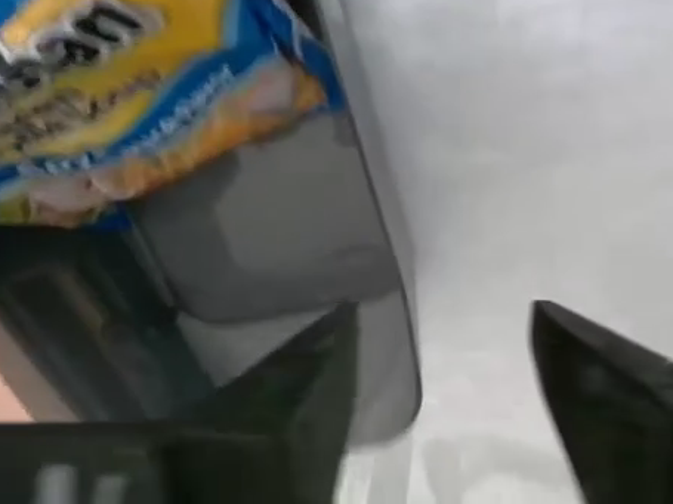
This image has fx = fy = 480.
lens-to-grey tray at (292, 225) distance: 22 centimetres
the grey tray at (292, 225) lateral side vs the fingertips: left
